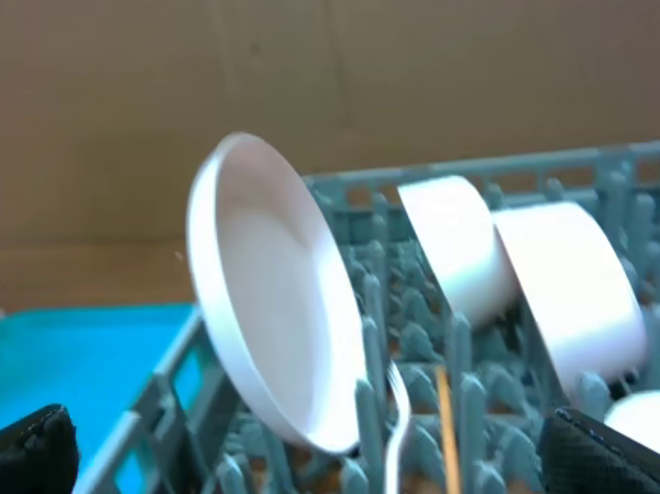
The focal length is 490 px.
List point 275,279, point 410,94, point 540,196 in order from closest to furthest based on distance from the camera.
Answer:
point 275,279 → point 540,196 → point 410,94

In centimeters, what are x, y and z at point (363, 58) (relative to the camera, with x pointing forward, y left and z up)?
(55.1, -3.7, 21.0)

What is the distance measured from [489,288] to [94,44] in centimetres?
57.2

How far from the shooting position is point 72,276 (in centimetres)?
65.1

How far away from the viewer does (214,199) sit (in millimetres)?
216

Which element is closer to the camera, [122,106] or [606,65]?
[606,65]

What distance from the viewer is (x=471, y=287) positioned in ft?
1.030

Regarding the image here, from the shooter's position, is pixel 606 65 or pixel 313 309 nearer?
pixel 313 309

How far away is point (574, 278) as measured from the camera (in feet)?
0.822

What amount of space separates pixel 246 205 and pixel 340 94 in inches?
12.75

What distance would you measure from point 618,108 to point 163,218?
0.581 m

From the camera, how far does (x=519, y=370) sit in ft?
1.128

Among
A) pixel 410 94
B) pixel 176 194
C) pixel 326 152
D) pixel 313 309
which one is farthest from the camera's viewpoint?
pixel 176 194

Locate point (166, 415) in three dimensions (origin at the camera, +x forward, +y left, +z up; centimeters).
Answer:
(26.2, 8.9, -9.2)

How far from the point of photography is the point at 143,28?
0.588m

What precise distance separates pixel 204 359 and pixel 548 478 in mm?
255

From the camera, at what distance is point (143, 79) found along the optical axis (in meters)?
0.618

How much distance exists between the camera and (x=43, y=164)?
71.0 centimetres

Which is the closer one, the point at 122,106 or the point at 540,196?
the point at 540,196

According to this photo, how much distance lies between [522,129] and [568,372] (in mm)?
366

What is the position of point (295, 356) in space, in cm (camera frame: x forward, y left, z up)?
(29.1, 2.1, -6.5)

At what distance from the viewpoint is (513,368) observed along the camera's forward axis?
1.135 ft

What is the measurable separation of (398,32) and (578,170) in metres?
0.235
